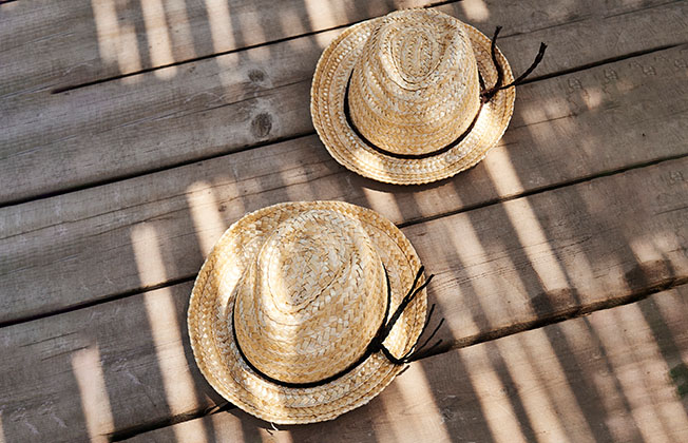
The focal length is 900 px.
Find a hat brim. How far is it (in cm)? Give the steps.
Location: (222, 305)
Endpoints: (192, 347), (424, 292)
Span in pixels = √((424 − 192)² + (347 − 292)²) = 238 px
Actual span ≈ 27.5 cm
Distance from the camera = focal length × actual span / span in pixels = 900 × 27.5 / 238 = 104.0 cm
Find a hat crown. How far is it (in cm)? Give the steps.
Location: (310, 299)
Endpoints: (276, 379), (346, 216)
Span in pixels = √((346 − 276)² + (379 − 216)²) = 177 px
Actual span ≈ 18.7 cm
Distance from the camera = focal length × actual span / span in pixels = 900 × 18.7 / 177 = 95.1 cm
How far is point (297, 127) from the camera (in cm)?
120.0
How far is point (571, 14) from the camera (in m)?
1.27
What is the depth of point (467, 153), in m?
1.13
